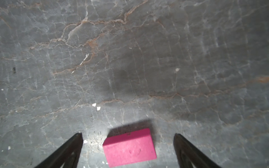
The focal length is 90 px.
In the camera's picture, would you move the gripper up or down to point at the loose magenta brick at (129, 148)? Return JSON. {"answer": "down"}
